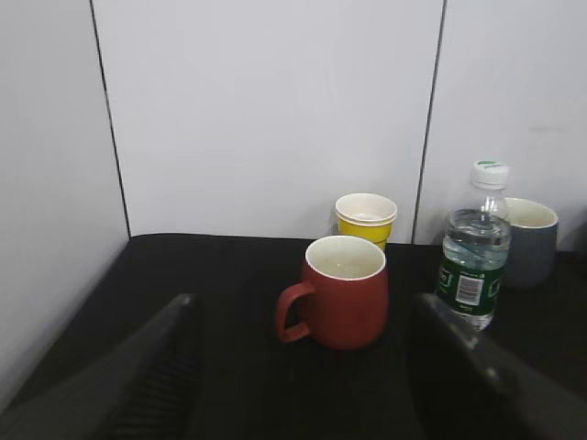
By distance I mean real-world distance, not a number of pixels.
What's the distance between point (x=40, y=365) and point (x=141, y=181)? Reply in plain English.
~26.9 cm
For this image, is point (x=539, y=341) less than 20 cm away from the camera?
No
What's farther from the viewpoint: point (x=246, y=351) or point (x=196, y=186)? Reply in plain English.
Point (x=196, y=186) lies farther out.
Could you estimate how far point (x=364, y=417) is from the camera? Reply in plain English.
Point (x=364, y=417) sits about 36.0 cm away.
